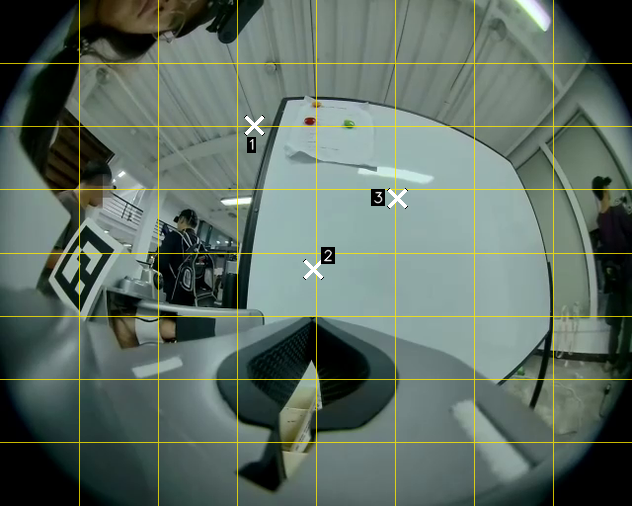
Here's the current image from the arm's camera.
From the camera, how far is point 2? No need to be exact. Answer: 22 centimetres
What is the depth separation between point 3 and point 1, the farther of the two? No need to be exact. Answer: 89 centimetres
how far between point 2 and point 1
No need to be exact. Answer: 166 centimetres
